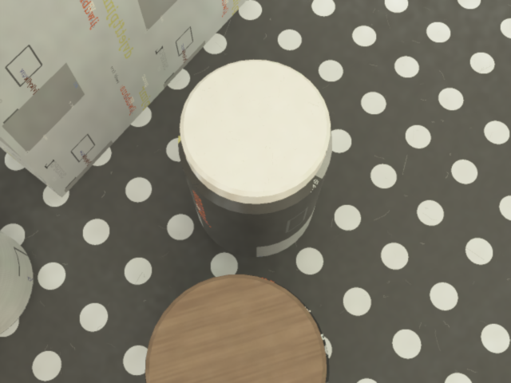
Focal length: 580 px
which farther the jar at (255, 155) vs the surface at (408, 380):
the surface at (408, 380)
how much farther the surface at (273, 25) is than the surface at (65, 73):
5.1 in
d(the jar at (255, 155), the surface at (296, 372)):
4.0 in
